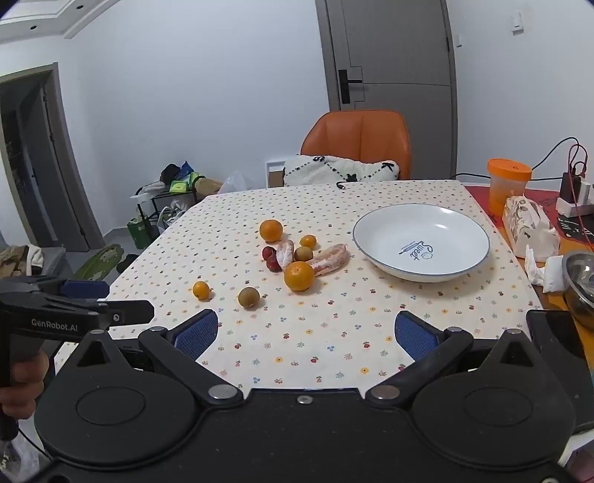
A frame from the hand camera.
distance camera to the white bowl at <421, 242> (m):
0.4
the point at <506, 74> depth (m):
0.8
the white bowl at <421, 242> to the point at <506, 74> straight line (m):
1.1
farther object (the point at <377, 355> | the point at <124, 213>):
point at <124, 213>
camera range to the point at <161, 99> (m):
1.7
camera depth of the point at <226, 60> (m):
1.6
